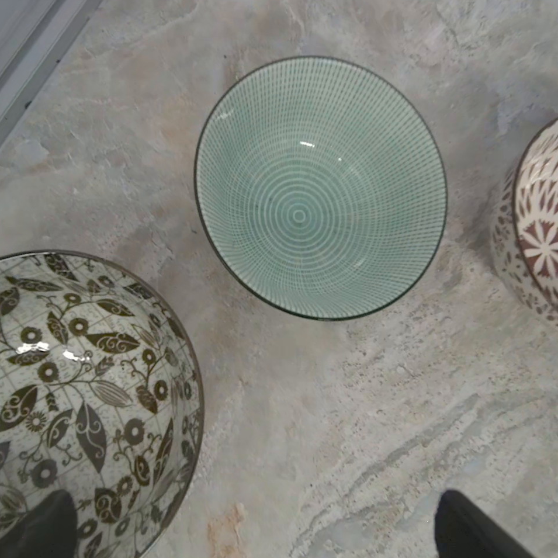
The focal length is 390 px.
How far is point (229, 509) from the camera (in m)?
0.199
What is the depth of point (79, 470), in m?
0.182
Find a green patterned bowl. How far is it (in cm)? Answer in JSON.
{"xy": [322, 194], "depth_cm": 21.7}
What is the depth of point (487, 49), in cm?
26.6
